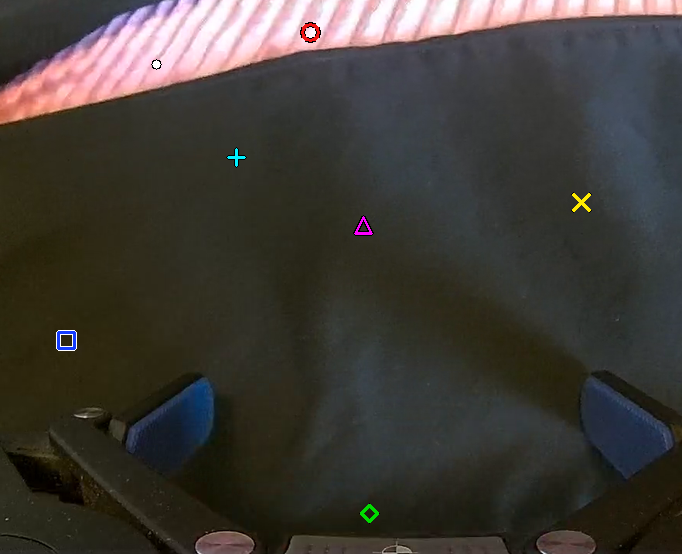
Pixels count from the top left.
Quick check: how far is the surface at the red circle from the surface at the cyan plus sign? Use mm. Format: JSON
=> {"estimate_mm": 69}
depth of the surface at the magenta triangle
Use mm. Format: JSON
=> {"estimate_mm": 165}
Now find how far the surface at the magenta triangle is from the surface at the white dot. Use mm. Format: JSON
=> {"estimate_mm": 129}
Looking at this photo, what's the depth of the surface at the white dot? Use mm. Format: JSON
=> {"estimate_mm": 224}
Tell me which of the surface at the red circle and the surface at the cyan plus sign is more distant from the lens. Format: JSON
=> {"estimate": "surface at the red circle"}
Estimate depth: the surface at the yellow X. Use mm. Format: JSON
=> {"estimate_mm": 151}
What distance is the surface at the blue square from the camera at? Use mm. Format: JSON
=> {"estimate_mm": 170}
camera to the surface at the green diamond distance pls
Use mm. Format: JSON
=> {"estimate_mm": 130}
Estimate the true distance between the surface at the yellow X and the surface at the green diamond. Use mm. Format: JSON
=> {"estimate_mm": 102}
